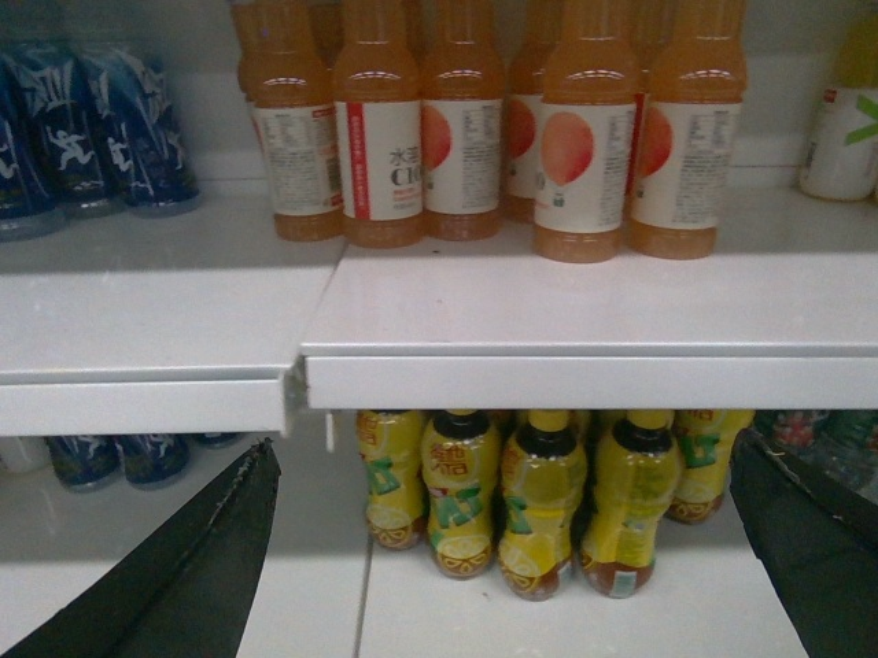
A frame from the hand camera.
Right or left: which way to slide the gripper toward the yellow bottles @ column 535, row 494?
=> right
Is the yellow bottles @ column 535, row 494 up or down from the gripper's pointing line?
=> down
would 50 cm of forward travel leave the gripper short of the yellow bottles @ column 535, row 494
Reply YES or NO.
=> NO
